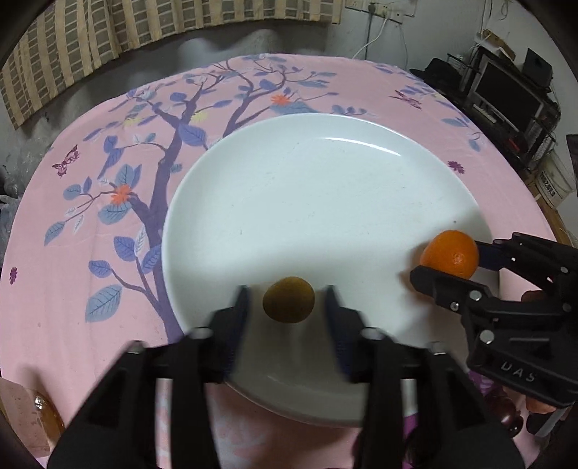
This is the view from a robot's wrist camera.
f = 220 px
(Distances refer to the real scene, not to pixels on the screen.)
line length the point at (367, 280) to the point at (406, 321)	41mm.
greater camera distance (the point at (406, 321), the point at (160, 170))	The point at (160, 170).
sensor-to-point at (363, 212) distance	173mm.
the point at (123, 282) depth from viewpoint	135mm.
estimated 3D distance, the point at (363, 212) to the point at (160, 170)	196mm.
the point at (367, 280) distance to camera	143mm.
